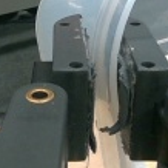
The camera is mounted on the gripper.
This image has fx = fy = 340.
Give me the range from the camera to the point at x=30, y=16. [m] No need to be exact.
about 2.20m
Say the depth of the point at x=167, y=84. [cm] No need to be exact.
about 8cm
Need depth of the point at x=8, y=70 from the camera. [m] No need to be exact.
about 1.72m
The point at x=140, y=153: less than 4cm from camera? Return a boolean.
false
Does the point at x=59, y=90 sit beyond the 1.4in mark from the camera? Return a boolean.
true
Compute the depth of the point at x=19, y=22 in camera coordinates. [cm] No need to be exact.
about 216cm
